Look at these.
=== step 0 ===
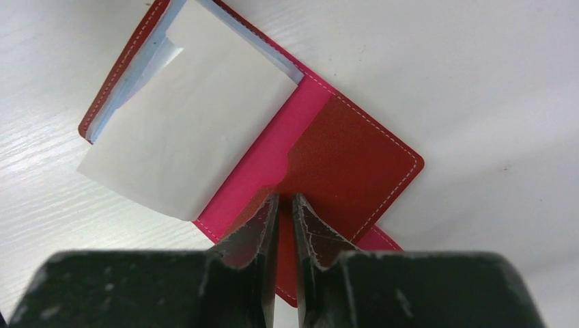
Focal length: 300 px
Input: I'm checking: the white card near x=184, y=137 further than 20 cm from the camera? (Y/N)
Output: N.
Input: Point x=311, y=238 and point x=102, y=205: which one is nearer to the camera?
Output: point x=311, y=238
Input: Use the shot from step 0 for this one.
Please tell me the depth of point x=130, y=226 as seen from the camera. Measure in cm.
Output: 17.2
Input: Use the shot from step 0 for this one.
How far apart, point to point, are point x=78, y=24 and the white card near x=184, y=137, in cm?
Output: 9.2
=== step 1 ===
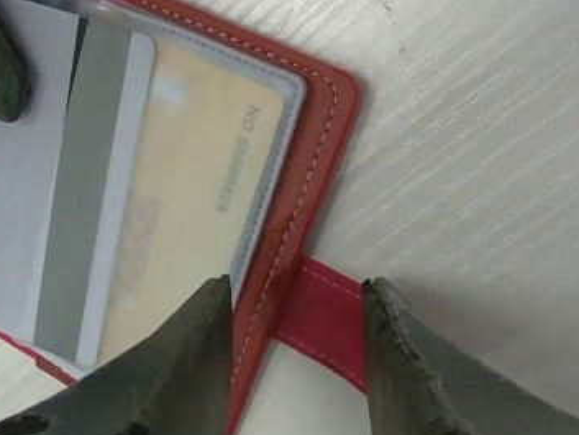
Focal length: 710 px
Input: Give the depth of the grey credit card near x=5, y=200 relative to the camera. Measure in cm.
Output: 17.7
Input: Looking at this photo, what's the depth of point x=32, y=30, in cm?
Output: 16.3
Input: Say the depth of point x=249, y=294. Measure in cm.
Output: 16.2
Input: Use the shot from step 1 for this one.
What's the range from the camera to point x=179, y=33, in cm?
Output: 15.4
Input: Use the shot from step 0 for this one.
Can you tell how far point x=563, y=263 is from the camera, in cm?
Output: 15.3
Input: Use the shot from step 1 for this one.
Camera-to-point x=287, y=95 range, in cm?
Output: 14.6
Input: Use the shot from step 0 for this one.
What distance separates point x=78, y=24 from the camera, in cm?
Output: 15.9
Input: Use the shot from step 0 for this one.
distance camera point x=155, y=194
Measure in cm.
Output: 14.3
